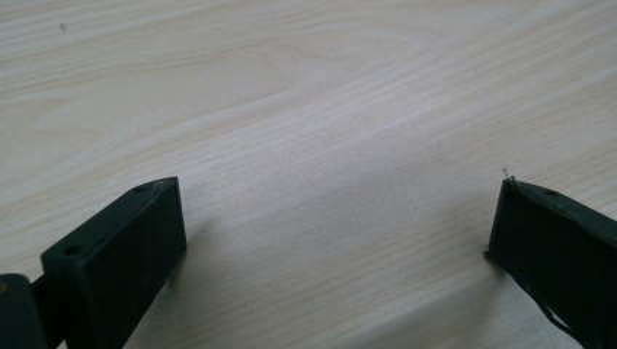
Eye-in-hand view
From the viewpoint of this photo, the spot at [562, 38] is 0.14 metres away.
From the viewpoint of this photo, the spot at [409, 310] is 0.09 metres away.
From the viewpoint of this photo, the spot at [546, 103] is 0.12 metres away.
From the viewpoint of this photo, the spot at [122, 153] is 0.12 metres away.
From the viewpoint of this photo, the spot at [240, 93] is 0.13 metres away.
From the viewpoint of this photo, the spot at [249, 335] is 0.09 metres away.
